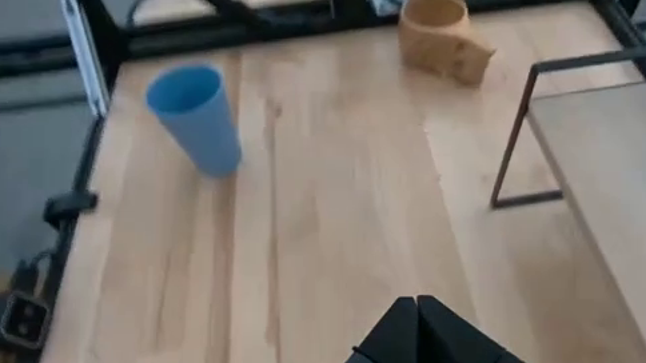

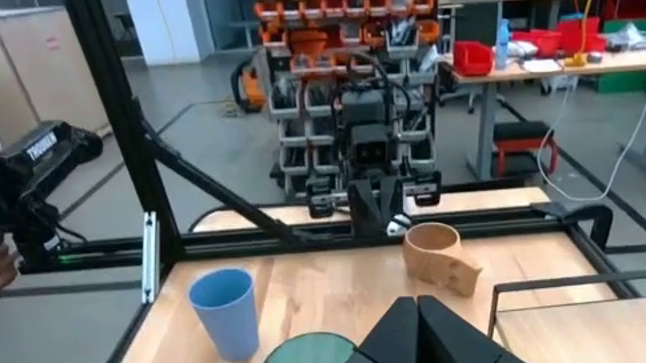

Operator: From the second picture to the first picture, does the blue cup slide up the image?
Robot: yes
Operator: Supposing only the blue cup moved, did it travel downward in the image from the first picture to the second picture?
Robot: yes
